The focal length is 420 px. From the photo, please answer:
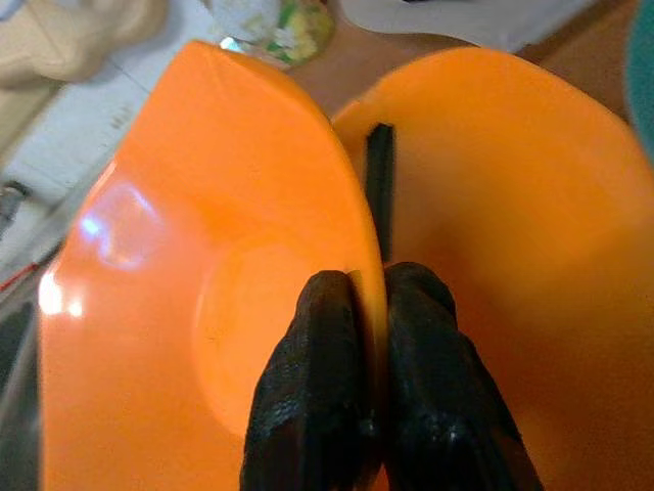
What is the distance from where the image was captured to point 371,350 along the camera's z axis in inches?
2.78

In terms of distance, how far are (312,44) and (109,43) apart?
9.07 inches

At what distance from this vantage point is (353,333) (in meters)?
0.069

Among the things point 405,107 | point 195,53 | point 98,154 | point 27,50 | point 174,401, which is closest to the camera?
point 195,53

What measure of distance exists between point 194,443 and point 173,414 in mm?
18

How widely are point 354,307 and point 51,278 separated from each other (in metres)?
0.193

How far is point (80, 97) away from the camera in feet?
1.533

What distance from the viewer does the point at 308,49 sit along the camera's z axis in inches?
13.62

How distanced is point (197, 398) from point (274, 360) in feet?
0.429

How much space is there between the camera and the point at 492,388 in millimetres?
63

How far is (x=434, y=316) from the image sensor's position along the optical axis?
7.0 centimetres

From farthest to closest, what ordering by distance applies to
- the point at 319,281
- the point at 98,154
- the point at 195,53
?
the point at 98,154 → the point at 195,53 → the point at 319,281

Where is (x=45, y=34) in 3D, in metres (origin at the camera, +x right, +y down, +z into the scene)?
(-0.280, -0.207, 0.408)

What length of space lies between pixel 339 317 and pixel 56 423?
182mm

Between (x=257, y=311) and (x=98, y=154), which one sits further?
(x=98, y=154)

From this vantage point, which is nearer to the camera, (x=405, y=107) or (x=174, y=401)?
(x=405, y=107)

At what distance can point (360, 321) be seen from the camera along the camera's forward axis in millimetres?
76

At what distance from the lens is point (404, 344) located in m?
0.066

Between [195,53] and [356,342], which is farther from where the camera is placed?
[195,53]

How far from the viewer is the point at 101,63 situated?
0.444 metres

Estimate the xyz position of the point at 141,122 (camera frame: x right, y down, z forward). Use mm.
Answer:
(-80, -52, 177)

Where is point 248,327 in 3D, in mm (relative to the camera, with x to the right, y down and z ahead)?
(-32, 35, 168)

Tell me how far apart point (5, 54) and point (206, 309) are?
1.372ft
